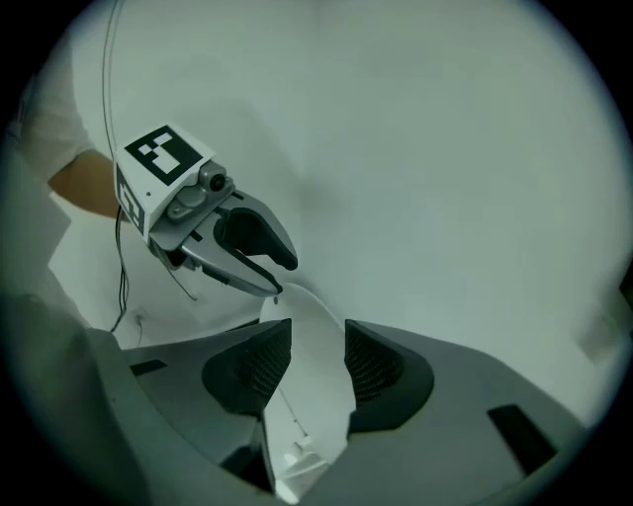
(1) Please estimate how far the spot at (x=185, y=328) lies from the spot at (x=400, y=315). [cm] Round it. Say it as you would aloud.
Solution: one hundred four centimetres
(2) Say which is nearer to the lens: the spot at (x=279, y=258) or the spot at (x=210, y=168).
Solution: the spot at (x=210, y=168)
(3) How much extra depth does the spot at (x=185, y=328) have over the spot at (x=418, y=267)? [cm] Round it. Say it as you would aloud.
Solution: twenty-six centimetres
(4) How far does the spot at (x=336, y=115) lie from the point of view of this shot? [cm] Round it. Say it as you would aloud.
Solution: forty-two centimetres
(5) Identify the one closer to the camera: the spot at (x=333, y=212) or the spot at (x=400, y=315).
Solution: the spot at (x=400, y=315)
